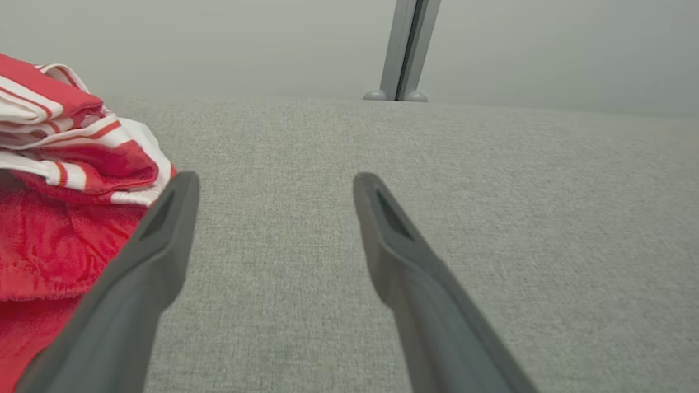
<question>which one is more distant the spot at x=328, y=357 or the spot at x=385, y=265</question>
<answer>spot at x=328, y=357</answer>
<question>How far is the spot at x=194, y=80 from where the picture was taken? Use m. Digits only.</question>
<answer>0.63</answer>
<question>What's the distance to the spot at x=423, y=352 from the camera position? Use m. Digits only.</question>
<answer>0.07</answer>
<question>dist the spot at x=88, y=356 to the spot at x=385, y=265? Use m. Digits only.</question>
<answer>0.06</answer>
